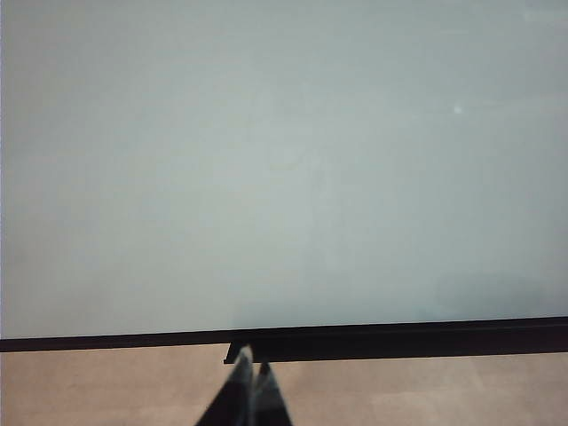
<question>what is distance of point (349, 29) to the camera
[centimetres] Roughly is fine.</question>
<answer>35 cm</answer>
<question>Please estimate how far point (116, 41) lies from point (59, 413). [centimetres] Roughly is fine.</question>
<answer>39 cm</answer>
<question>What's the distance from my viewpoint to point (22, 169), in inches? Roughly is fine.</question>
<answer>17 in</answer>
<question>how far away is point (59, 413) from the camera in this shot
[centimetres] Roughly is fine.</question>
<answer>43 cm</answer>
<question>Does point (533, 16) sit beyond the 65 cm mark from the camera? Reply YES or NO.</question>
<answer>NO</answer>
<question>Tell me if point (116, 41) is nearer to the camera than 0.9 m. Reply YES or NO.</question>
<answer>YES</answer>
